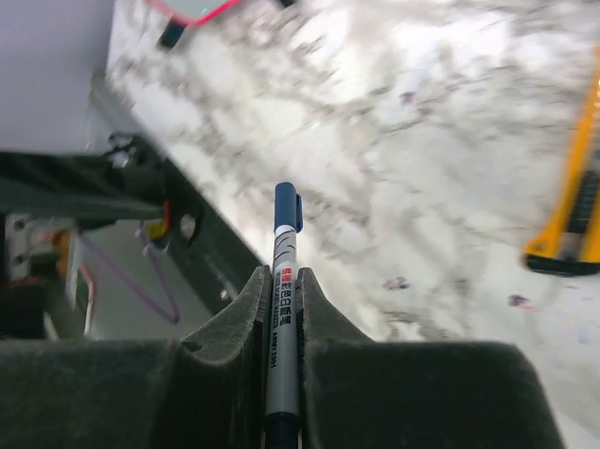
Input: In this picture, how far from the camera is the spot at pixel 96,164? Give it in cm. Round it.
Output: 42 cm or so.
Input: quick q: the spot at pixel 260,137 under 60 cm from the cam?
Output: yep
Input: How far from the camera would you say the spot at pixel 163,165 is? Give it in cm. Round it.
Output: 50 cm or so.
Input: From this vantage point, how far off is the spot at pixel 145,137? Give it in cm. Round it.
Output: 54 cm.
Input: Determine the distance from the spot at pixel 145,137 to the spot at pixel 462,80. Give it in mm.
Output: That's roughly 449 mm.
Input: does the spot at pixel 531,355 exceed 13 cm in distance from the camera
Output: yep
